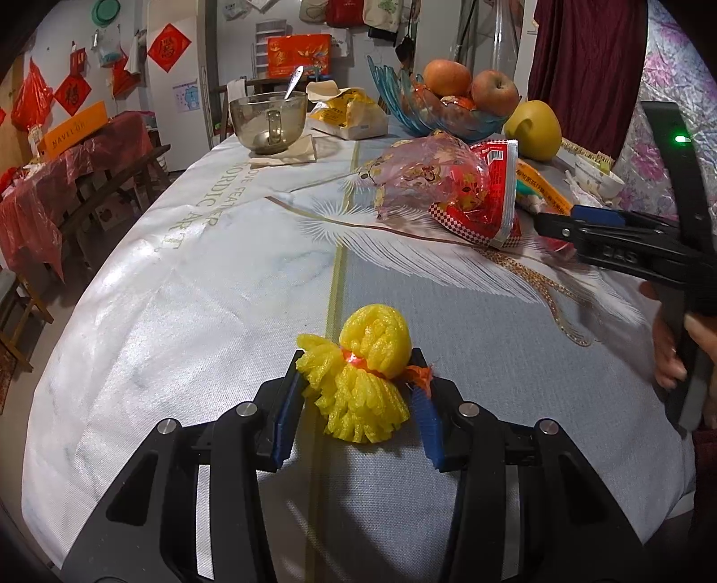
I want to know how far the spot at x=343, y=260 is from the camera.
18.1 cm
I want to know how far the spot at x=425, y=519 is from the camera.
7.9 cm
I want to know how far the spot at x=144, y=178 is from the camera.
129.4 cm
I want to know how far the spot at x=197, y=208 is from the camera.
22.5 cm
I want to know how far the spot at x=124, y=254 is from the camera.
17.5 cm
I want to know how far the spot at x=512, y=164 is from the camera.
19.3 cm
